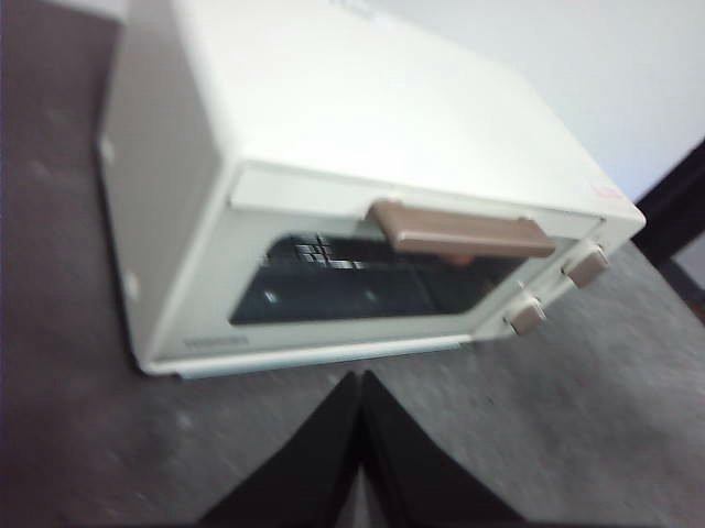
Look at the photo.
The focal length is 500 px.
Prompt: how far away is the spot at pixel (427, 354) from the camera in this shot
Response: 19.2 inches

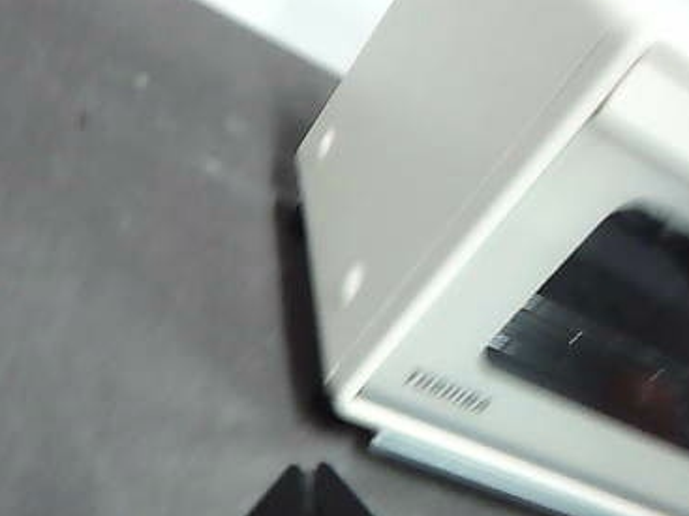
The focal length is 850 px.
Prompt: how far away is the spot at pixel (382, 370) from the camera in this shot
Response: 13.2 inches

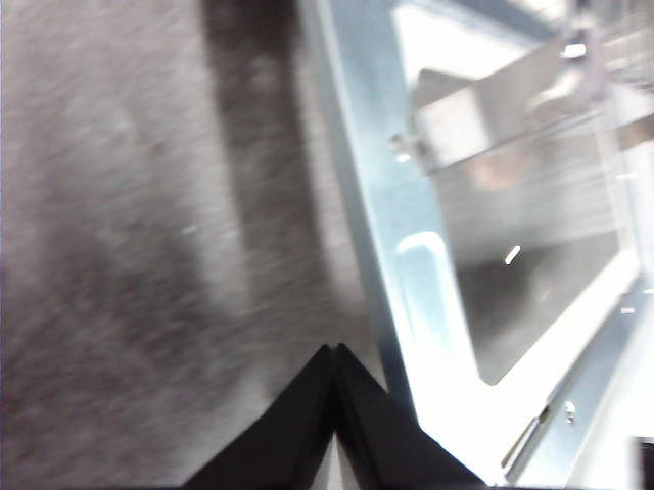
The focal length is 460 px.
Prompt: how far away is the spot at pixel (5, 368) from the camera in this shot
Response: 3.5 inches

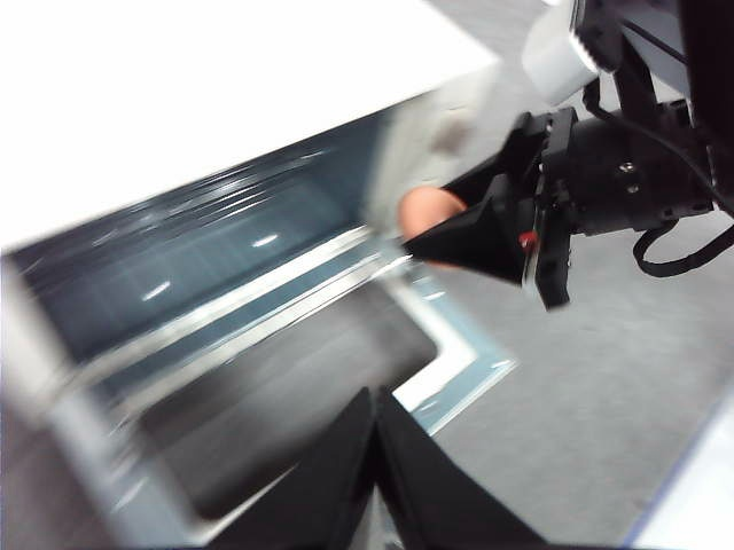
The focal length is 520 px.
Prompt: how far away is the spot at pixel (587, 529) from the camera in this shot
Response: 15.8 inches

